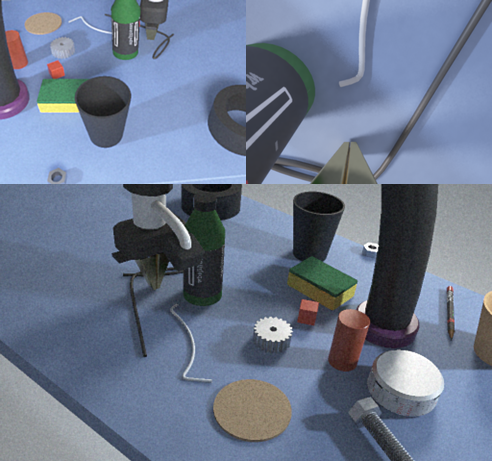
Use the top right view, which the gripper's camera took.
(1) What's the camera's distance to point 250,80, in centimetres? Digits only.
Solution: 6.0
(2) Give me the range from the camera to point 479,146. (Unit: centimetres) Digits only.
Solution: 13.4
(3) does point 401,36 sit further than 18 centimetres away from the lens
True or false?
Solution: False.
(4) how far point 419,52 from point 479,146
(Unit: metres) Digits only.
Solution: 0.097
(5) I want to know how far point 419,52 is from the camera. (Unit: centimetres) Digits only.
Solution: 10.4
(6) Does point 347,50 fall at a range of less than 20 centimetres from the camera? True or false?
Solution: True.
